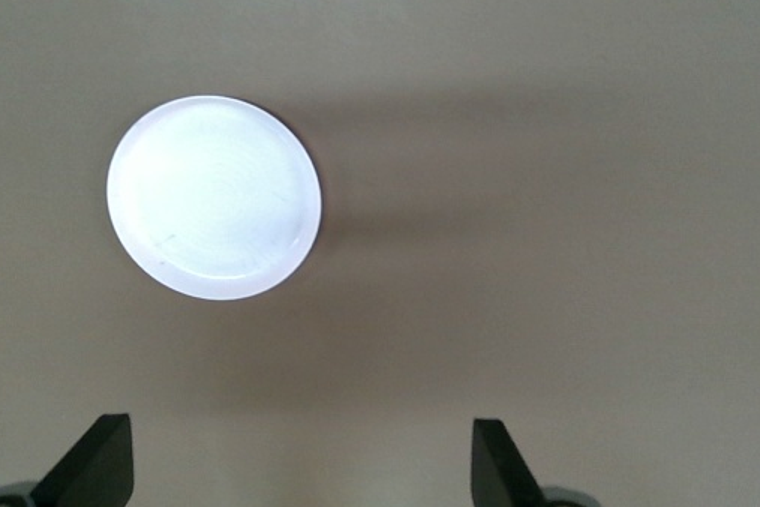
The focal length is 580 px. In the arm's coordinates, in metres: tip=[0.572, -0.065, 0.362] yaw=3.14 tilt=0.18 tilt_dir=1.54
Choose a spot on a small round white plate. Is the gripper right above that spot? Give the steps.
Small round white plate: pixel (213, 182)
Going straight down, the gripper lands at: (331, 166)
Offset right in the image: about -0.105 m
Offset up in the image: about -0.013 m
Image right, in the arm's axes = (cos(yaw), sin(yaw)) = (cos(3.14), sin(3.14)) = (-1.000, 0.002)
Image up, in the arm's axes = (-sin(yaw), cos(yaw)) = (-0.002, -1.000)
Move = offset right * image right + offset up * image up = -0.105 * (-1.000, 0.002) + (-0.013) * (-0.002, -1.000) = (0.105, 0.013) m
Target = tip + move = (0.572, -0.065) + (0.105, 0.013) = (0.677, -0.052) m
Length of the move = sqrt(0.105^2 + 0.013^2) = 0.106 m
Lined up (within 0.02 m)? 0.106 >= 0.02, so no
